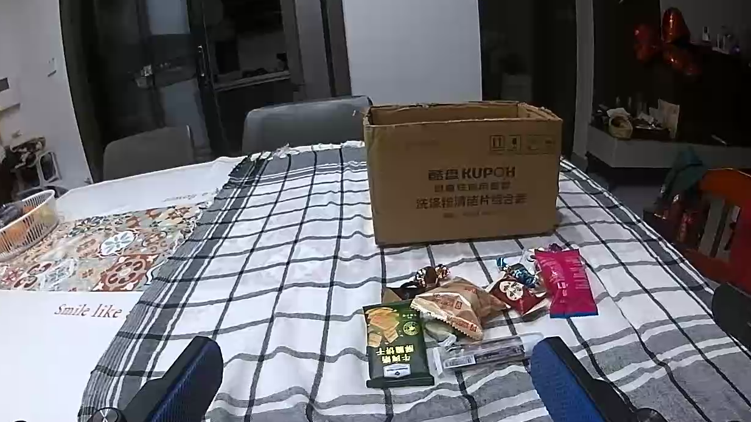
Of the pink packet at pixel x=562, y=269 and the dark green packet at pixel x=396, y=334, how many sit further right in the photo than the dark green packet at pixel x=396, y=334: none or one?
Answer:
one
Turn the photo upside down with a half-turn. Is the dark green packet at pixel x=396, y=334 then to the left or right of the pink packet at pixel x=562, y=269?
Answer:
right
Suppose the photo is turned upside down. Does the dark green packet at pixel x=396, y=334 end up nearer the bottom than the pink packet at pixel x=562, y=269?
Answer:
no
If both sat the same distance from one lamp, which of the pink packet at pixel x=562, y=269 or the cardboard box at pixel x=464, y=169 would cast the smaller shadow?
Answer:
the pink packet
